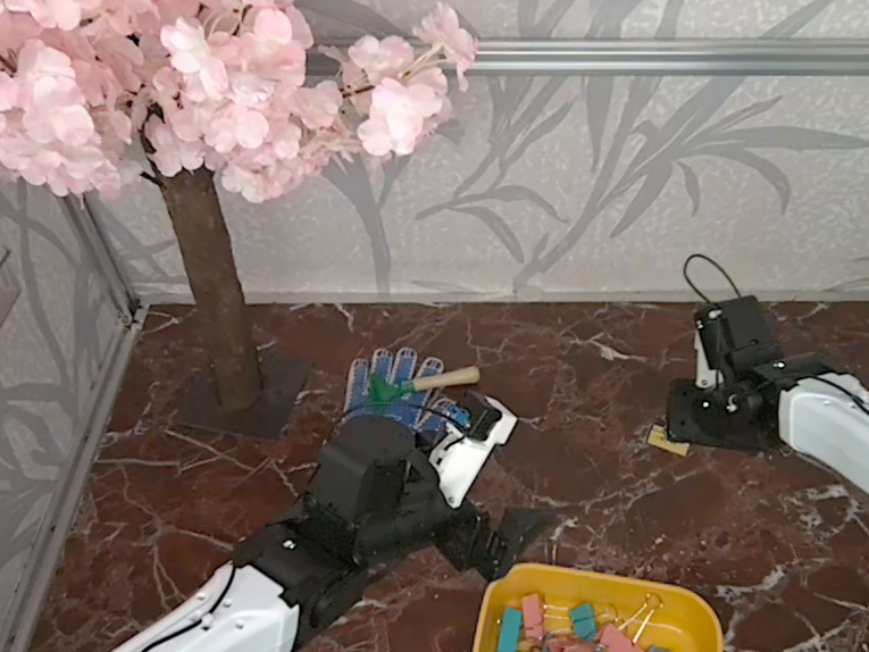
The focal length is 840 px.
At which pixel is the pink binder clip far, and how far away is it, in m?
(620, 645), 0.871 m
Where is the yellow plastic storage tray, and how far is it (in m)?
(686, 621), 0.902 m
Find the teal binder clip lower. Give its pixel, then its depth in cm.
(510, 632), 88.9 cm
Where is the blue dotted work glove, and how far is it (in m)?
(385, 381), 1.137 m
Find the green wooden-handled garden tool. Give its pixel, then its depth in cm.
(383, 394), 111.9 cm
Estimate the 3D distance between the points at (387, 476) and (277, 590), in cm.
11.1
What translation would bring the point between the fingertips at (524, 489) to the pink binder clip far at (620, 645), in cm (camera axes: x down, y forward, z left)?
17.5, 8.2, -10.4
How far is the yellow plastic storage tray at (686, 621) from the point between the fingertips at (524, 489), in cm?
26.6
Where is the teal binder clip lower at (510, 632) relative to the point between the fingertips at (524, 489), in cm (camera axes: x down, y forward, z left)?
16.6, 10.1, 1.0
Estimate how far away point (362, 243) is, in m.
1.20
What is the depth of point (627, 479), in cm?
104.3
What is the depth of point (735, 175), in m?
1.12
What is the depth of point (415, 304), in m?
1.23
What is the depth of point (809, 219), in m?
1.18
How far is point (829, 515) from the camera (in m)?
1.01
